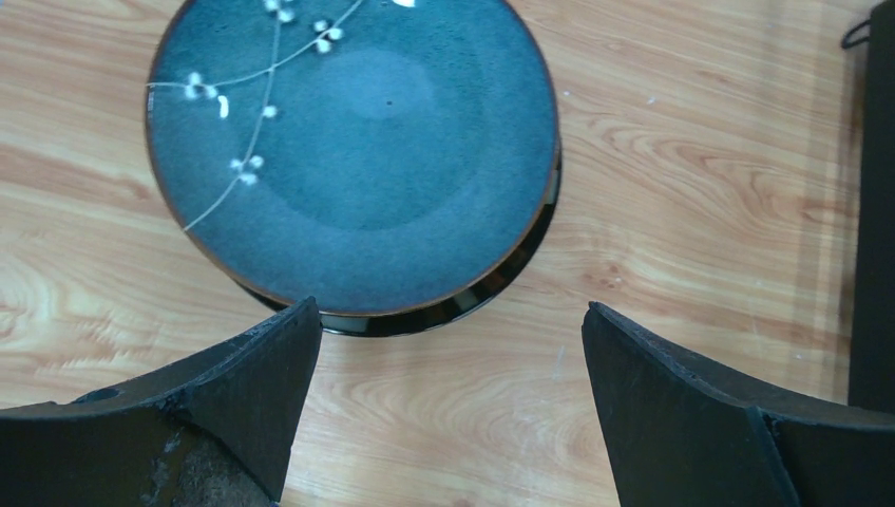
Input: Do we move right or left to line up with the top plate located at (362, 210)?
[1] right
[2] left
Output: 2
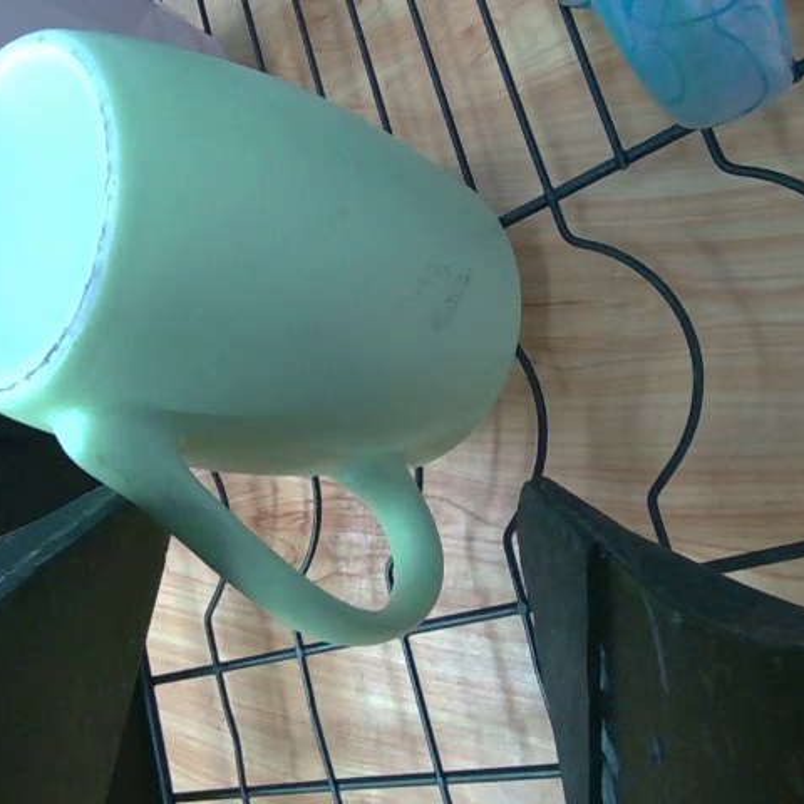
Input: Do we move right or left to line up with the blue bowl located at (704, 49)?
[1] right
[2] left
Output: 1
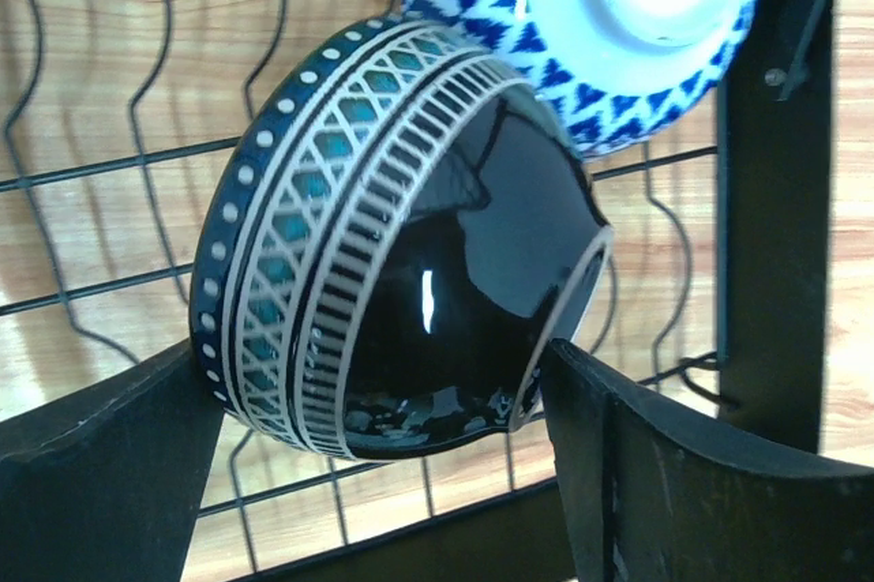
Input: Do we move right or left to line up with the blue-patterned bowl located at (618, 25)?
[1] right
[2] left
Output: 1
